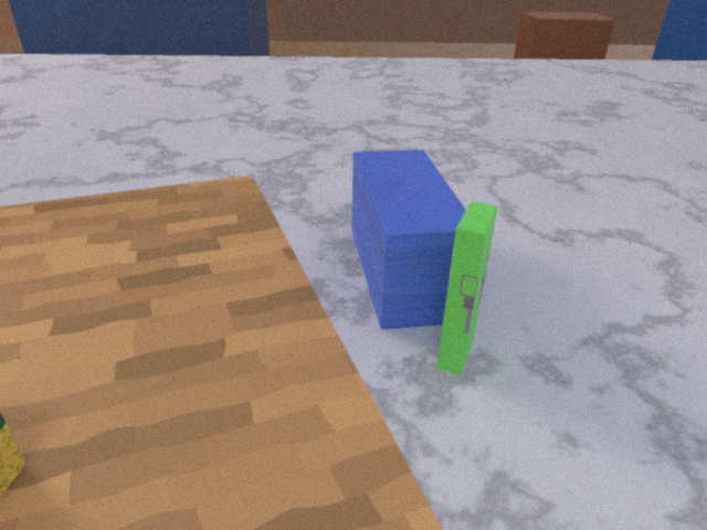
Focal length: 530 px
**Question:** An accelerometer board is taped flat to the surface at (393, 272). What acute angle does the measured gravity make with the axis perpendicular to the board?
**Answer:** 90°

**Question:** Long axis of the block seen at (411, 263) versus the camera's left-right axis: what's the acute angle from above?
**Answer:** 82°

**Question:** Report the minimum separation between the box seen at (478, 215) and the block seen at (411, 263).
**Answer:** 1 cm

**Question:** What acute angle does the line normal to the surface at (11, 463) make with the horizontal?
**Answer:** 0°

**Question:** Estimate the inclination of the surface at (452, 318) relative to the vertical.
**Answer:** 0°

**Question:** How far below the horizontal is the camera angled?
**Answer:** 33°

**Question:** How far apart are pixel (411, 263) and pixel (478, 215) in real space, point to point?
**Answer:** 5 cm

